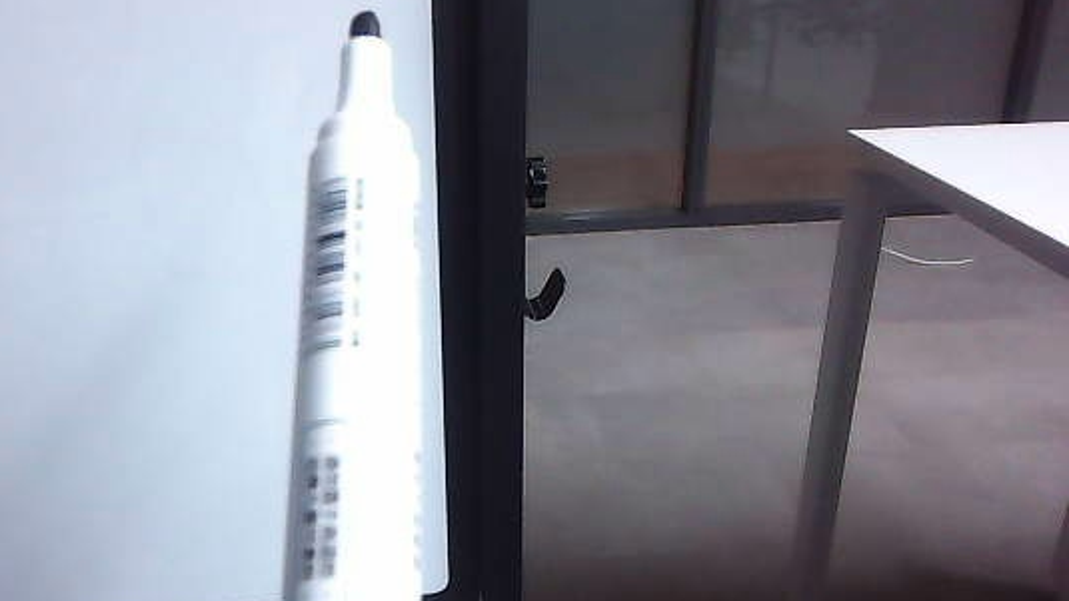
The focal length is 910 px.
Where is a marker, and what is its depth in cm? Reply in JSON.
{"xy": [352, 562], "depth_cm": 9.4}
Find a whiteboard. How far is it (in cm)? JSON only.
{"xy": [66, 88], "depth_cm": 36.5}
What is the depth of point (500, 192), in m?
0.383
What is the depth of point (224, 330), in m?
0.415
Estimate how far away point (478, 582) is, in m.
0.482
